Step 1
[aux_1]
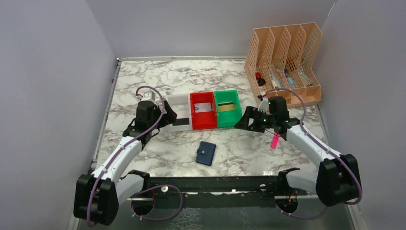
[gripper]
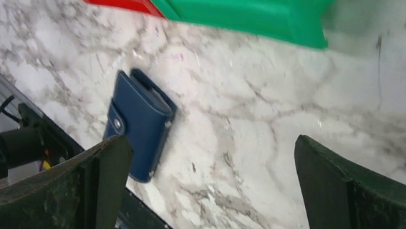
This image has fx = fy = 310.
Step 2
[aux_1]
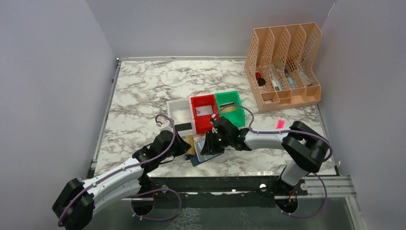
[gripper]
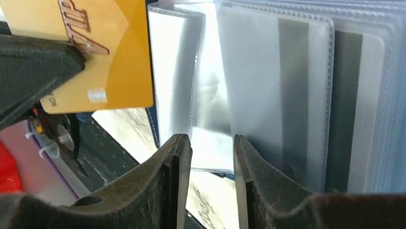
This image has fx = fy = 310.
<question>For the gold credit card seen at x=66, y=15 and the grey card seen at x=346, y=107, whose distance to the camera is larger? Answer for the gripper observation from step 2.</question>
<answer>gold credit card</answer>
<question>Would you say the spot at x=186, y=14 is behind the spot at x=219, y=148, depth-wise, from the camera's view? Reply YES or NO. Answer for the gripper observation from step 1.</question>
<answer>NO</answer>
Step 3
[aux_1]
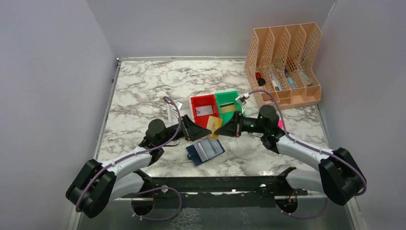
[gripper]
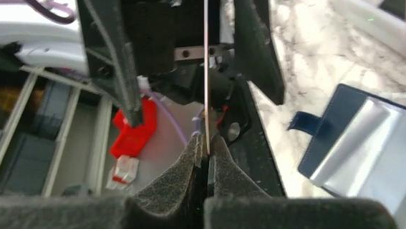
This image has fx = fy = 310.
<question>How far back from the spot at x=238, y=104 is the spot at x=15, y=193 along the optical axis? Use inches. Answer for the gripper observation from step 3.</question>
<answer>59.6</answer>
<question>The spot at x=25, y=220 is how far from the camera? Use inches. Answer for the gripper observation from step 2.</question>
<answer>1.4</answer>
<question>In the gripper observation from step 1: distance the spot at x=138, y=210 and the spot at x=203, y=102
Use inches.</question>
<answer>7.9</answer>
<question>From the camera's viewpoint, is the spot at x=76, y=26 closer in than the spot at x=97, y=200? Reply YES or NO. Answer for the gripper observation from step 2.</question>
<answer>NO</answer>
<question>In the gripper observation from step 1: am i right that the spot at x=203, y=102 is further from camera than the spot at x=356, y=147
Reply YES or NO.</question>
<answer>YES</answer>
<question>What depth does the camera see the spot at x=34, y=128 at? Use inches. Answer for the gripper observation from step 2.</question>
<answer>16.5</answer>
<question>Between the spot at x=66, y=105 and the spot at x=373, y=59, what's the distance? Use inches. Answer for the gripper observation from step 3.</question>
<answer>99.3</answer>
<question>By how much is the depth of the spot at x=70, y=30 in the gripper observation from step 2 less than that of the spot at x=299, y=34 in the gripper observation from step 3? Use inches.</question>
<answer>11.4</answer>
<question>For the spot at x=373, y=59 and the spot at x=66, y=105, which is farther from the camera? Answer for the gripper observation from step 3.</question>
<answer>spot at x=66, y=105</answer>
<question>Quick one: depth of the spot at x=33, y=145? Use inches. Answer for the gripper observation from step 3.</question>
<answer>86.6</answer>
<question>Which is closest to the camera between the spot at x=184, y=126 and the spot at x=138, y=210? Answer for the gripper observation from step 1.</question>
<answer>spot at x=184, y=126</answer>
